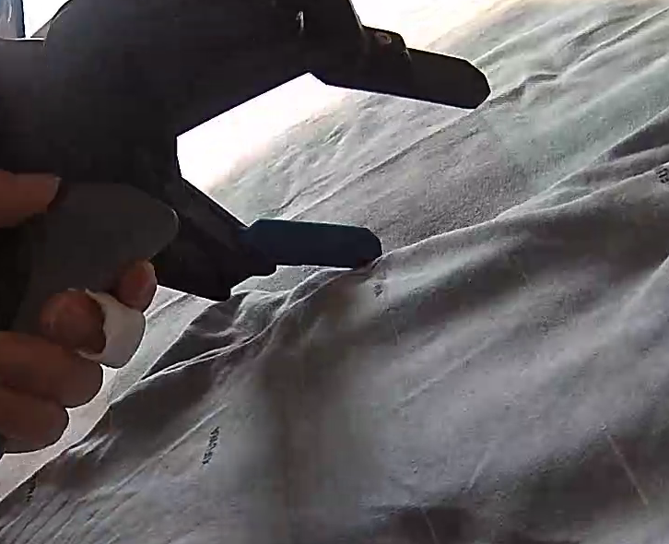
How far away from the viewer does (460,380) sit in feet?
0.641

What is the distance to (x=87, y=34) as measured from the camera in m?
0.168

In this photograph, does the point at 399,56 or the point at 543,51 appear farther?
the point at 543,51

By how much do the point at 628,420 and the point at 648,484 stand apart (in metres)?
0.018

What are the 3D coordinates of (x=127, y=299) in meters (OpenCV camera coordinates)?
(-0.057, 0.007, 0.183)

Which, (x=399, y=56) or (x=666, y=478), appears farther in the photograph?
(x=399, y=56)

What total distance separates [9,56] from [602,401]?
17.5cm

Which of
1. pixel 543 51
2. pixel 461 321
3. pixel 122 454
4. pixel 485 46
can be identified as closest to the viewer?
pixel 461 321

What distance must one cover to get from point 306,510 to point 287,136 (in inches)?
16.02

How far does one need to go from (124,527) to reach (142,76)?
0.160 m

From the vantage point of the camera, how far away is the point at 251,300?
0.306 metres

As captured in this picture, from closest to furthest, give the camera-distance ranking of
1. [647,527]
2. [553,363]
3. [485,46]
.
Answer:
1. [647,527]
2. [553,363]
3. [485,46]

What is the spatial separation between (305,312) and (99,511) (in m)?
0.115

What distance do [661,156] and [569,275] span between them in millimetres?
55

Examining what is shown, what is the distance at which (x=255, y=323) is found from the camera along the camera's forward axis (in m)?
0.288

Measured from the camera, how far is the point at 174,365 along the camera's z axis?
0.949 feet

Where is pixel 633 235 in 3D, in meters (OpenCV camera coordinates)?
(0.090, -0.014, 0.192)

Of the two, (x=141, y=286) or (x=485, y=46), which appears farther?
(x=485, y=46)

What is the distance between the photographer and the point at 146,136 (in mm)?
183

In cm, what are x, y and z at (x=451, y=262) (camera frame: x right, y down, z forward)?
(4.1, -0.4, 24.2)

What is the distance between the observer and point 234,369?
273 mm

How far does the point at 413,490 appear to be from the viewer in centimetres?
17.0

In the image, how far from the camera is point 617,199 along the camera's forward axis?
0.202 m
